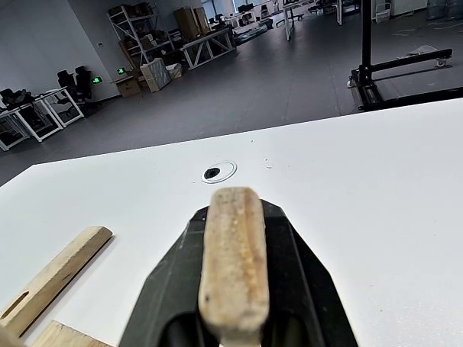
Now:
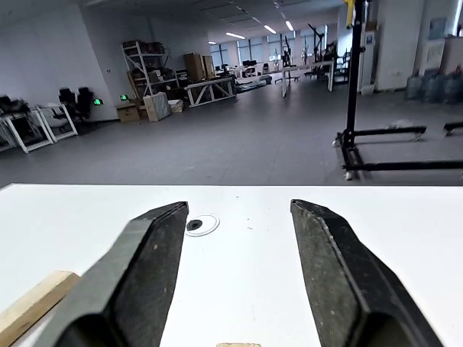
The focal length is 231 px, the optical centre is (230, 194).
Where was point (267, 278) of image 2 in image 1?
[292, 208]
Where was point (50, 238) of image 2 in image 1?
[78, 205]
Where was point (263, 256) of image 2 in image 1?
[286, 190]
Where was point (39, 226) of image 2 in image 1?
[66, 198]
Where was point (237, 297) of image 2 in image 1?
hidden
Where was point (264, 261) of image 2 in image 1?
[287, 194]
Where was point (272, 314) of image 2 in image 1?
hidden
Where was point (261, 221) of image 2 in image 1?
[280, 159]
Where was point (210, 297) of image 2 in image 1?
hidden
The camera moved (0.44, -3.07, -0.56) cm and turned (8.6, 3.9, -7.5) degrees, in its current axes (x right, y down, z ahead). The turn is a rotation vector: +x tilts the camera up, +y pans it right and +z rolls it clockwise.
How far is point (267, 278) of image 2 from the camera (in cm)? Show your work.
Same point in image 1: (292, 208)
Lens distortion: small
Without the rotation = (292, 208) rotated by (-8.6, -3.9, 7.5) degrees = (272, 250)
Disparity in y = 250 - 278 = -28 px
Pixels from centre = 250 - 194 = 56 px
Depth = (focal length × move down - pixels from centre × move ahead) / disparity = (231 × (-3.07) - 56 × (-0.56)) / (-28) = (-709.17 - (-31.36)) / (-28) = -677.81 / (-28) = 24.2 cm
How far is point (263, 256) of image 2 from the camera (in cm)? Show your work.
Same point in image 1: (286, 190)
Lens distortion: small
Without the rotation = (286, 190) rotated by (-8.6, -3.9, 7.5) degrees = (268, 231)
Disparity in y = 231 - 256 = -25 px
Pixels from centre = 231 - 194 = 37 px
Depth = (focal length × move down - pixels from centre × move ahead) / disparity = (231 × (-3.07) - 37 × (-0.56)) / (-25) = (-709.17 - (-20.72)) / (-25) = -688.45 / (-25) = 27.5 cm
